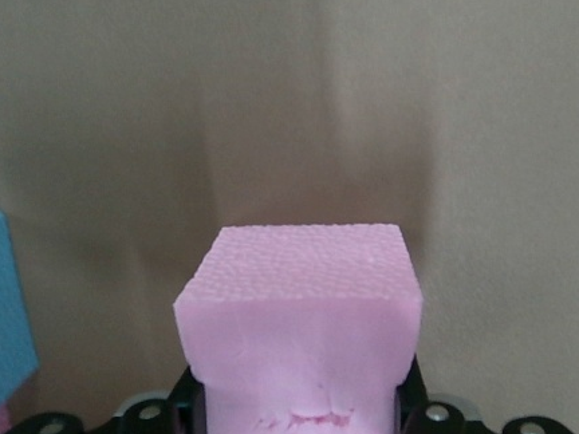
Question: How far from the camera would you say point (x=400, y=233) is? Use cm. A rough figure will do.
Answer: 16 cm

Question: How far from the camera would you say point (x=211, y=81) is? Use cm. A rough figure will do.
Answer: 17 cm

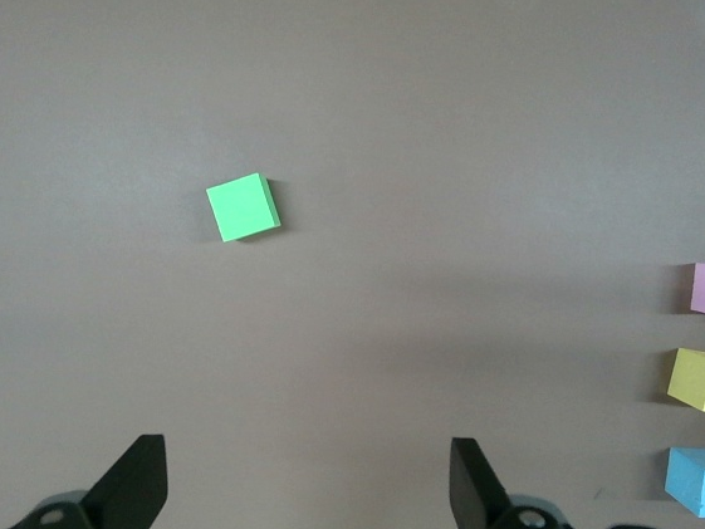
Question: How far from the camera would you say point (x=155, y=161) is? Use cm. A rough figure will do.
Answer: 58 cm

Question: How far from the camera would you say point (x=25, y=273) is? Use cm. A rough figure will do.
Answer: 58 cm

